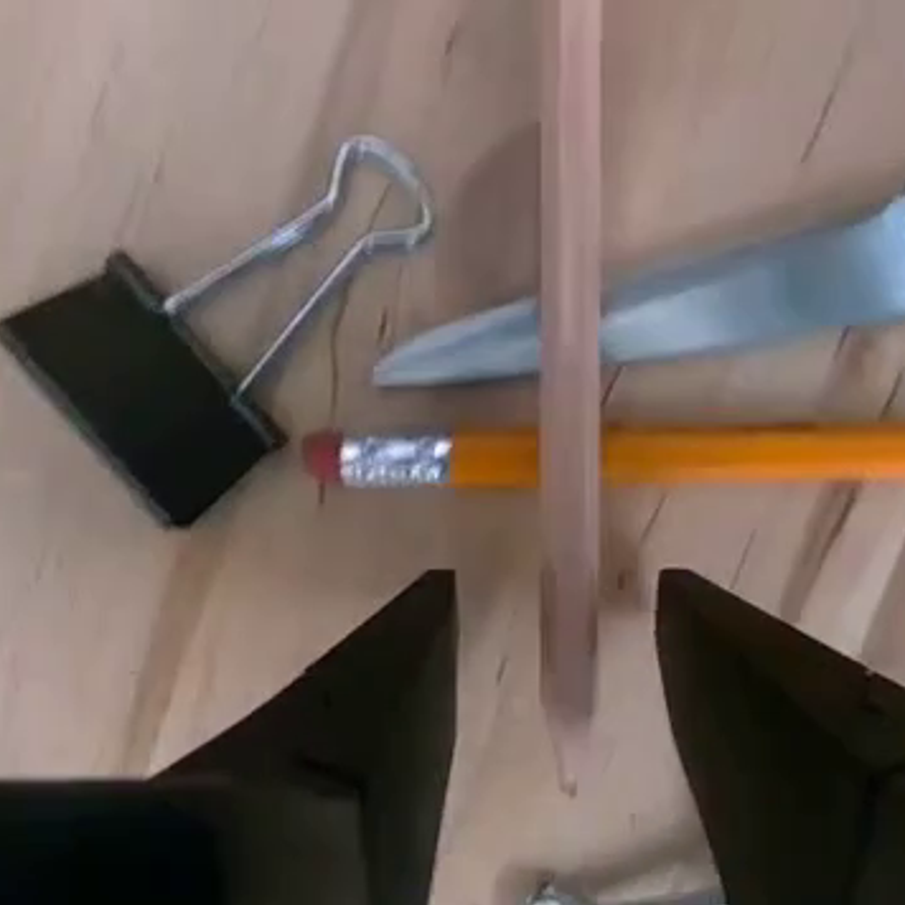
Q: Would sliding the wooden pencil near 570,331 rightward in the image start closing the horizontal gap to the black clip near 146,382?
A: No.
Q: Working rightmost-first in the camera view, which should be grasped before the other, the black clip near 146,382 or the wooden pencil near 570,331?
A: The wooden pencil.
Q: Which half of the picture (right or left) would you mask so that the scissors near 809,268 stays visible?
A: Left.
